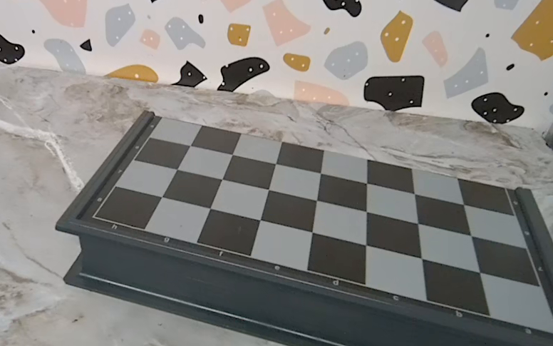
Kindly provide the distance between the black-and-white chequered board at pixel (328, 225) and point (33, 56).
378 millimetres

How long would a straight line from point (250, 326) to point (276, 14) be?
309 millimetres

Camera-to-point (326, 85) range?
501 millimetres

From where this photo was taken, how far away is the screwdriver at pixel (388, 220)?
Not found

